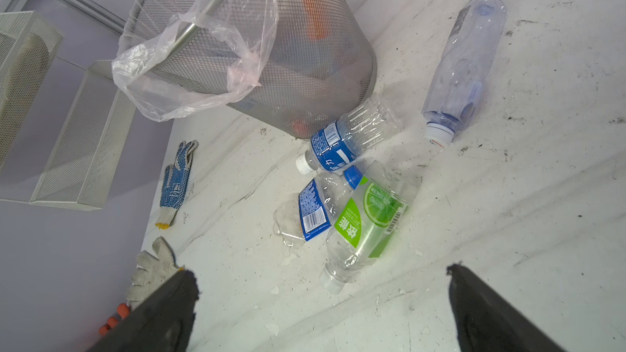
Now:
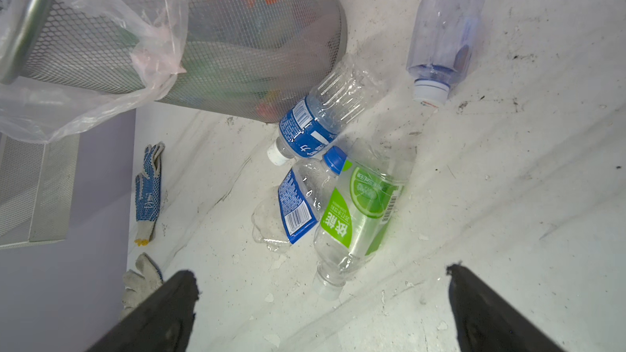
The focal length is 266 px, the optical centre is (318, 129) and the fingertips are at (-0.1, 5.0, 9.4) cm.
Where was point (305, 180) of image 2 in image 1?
[325, 189]
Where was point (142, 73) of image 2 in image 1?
[230, 82]
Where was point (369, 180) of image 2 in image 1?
[380, 195]
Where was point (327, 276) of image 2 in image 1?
[334, 272]
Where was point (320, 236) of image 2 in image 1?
[332, 235]
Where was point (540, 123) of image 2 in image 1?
[524, 172]
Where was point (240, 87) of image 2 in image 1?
[288, 104]
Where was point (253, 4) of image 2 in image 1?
[313, 45]
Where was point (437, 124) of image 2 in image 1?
[441, 161]
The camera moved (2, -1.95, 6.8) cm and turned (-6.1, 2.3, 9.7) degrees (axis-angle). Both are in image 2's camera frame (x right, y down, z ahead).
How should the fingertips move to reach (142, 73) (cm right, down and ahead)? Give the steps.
In image 1: (230, 82)
Lens distortion: small
With the camera's turn undone = (230, 82) rotated by (6.1, -2.3, -9.7) degrees = (207, 69)
Parallax in x = 207 − 142 = 65 px
Pixels from centre = 207 − 318 = -111 px
Depth = (focal length × move right − pixels from centre × move ahead) ÷ parallax = (266 × 2 − (-111) × 6.8) ÷ 65 = (532 − (-754.8)) ÷ 65 = 1286.8 ÷ 65 = 19.8 cm
Right of the camera ≈ -13.1 cm
Down from the camera ≈ -3.9 cm
Offset = (right, down, depth) − fingertips = (-13.1, -3.9, 19.8) − (-0.1, 5.0, 9.4) = (-13.0, -8.9, 10.4) cm
Is that point where the fingertips would close? no
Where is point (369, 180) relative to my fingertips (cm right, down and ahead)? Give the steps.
In image 1: (380, 195)
Lens distortion: small, but non-square pixels can throw off triangulation
Depth by eye ≈ 25.5 cm
Right of the camera ≈ 4.9 cm
Down from the camera ≈ 4.6 cm
Offset = (right, down, depth) − fingertips = (4.9, 4.6, 25.5) − (-0.1, 5.0, 9.4) = (5.0, -0.4, 16.1) cm
Is that point where the fingertips would close? no
